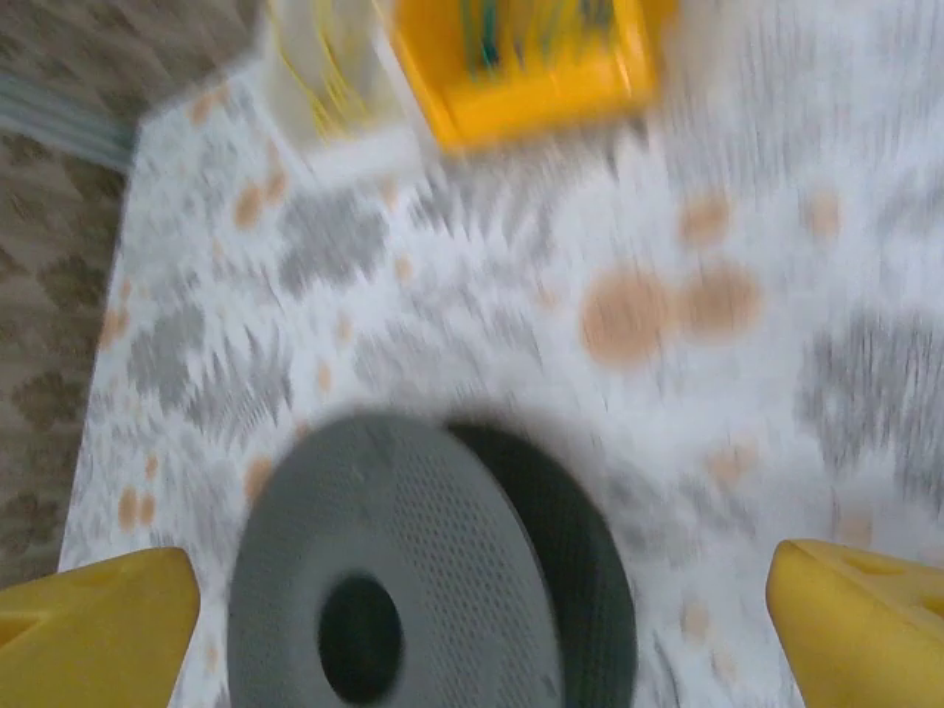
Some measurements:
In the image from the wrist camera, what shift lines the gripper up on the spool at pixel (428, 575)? left by 1.9 cm and down by 10.4 cm
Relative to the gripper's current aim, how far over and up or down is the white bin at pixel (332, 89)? left by 9.4 cm and up by 7.0 cm
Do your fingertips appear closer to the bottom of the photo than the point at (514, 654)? no
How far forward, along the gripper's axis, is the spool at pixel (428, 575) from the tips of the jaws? approx. 9.9 cm
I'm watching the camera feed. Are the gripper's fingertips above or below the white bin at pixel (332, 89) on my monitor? below
